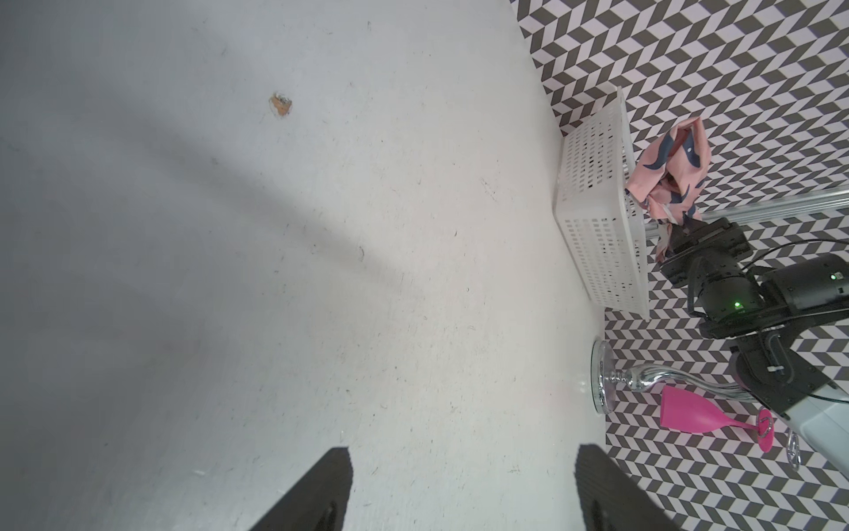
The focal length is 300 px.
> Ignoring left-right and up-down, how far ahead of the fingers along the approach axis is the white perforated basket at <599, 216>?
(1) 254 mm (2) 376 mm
2
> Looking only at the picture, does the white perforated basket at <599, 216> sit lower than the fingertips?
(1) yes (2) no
2
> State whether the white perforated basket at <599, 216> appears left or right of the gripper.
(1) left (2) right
2
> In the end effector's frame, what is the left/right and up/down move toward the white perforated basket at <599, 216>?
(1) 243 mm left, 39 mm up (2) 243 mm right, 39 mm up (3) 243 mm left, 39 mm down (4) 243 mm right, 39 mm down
4
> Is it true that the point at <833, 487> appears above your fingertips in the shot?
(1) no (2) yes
1
